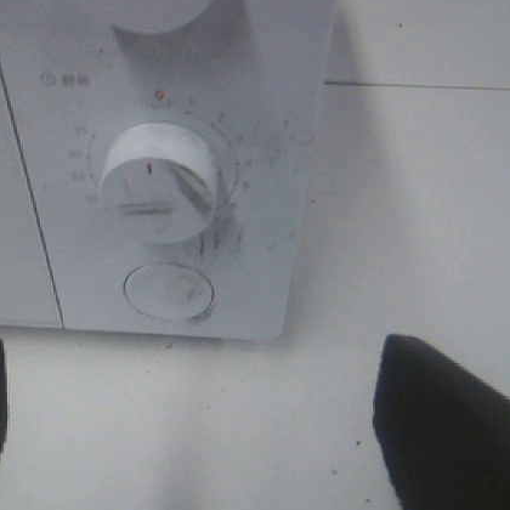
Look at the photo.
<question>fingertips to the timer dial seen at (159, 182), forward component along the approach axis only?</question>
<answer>7.2 cm</answer>
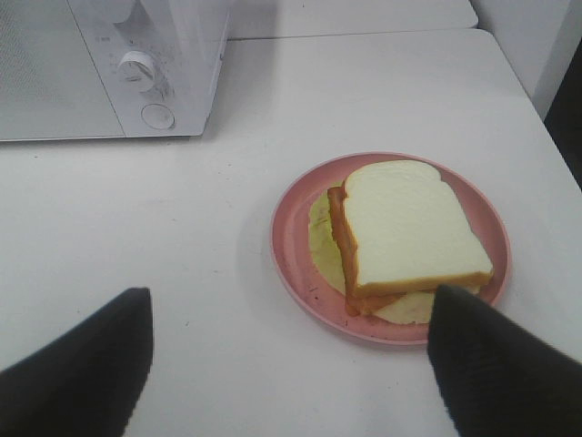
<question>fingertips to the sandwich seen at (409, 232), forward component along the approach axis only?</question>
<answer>24.2 cm</answer>
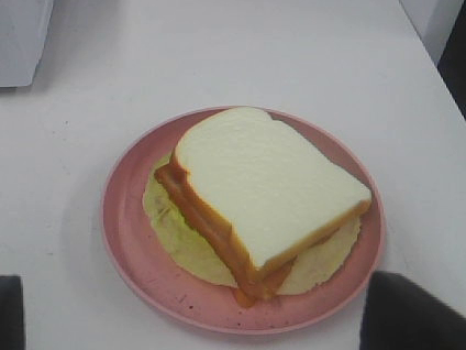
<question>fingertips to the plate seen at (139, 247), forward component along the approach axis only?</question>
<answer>26.4 cm</answer>
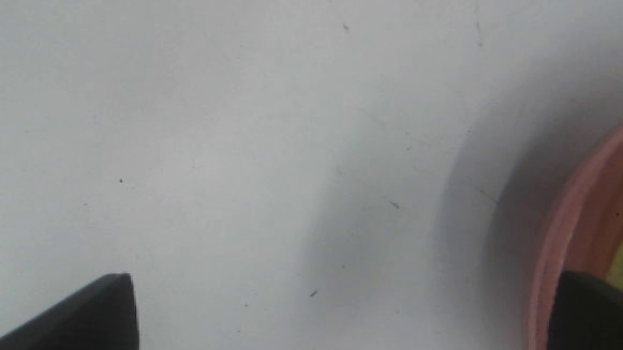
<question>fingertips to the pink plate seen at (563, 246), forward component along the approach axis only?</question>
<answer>10.0 cm</answer>
